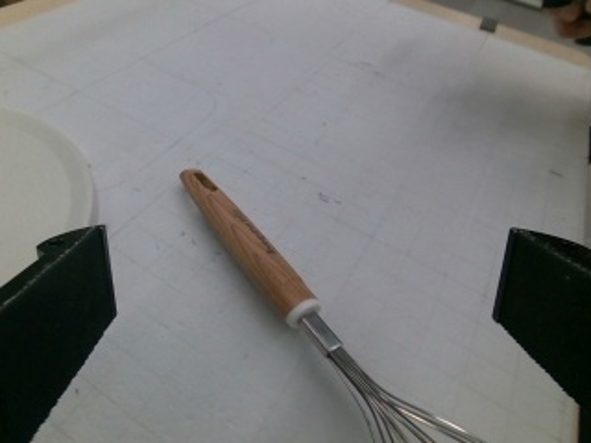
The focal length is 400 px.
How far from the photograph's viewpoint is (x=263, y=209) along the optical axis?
0.256 metres

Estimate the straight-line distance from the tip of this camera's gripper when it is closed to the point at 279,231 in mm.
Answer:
133

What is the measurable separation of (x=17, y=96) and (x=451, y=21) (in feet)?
1.703

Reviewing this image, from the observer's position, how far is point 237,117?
0.317 meters

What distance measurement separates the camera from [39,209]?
0.210 meters

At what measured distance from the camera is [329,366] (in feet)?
0.640

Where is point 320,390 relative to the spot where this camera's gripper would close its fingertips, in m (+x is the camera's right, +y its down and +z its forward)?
(0.011, 0.071, 0.073)

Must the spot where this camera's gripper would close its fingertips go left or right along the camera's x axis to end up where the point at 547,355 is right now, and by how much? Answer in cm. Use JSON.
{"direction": "right", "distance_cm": 4.8}

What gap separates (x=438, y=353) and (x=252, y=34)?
0.359 metres

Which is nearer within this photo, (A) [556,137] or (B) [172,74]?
(B) [172,74]

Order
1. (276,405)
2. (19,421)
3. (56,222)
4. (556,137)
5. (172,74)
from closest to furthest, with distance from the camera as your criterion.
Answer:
(19,421) < (276,405) < (56,222) < (172,74) < (556,137)

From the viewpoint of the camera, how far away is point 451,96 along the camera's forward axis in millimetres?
395

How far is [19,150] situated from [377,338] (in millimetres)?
241

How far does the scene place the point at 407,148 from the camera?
12.90 inches

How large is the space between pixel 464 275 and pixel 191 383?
0.557 feet

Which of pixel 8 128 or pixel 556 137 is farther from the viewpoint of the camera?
pixel 556 137

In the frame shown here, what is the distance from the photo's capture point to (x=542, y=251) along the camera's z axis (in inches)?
3.27

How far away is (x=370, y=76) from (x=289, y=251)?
238 millimetres

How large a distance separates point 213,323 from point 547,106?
15.59 inches

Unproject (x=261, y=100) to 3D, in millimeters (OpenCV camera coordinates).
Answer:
(-29, -103, 339)

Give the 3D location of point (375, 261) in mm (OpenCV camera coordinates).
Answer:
(47, 24, 244)

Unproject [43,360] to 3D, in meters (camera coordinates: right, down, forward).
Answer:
(-0.043, 0.024, 0.065)

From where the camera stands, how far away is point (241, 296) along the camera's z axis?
21.1 centimetres

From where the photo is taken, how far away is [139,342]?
0.604 feet

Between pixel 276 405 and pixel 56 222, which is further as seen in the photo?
pixel 56 222

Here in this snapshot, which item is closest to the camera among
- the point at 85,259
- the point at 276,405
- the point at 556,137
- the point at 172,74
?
the point at 85,259

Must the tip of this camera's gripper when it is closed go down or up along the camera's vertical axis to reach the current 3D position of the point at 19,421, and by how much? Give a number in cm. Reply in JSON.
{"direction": "down", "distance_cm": 2.4}
